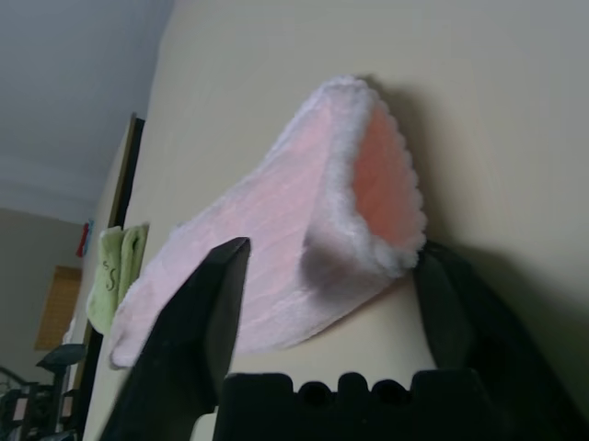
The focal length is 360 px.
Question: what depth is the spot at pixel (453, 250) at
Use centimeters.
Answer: Around 11 cm.

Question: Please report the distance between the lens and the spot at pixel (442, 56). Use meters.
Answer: Roughly 0.14 m from the viewpoint.

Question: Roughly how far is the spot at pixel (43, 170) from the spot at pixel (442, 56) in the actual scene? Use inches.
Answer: Approximately 98 in.

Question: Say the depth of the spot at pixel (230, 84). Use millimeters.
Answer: About 376 mm from the camera.

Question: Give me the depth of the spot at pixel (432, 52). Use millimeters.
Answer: It's roughly 141 mm from the lens.

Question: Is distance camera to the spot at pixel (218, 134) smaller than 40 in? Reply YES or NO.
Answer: YES

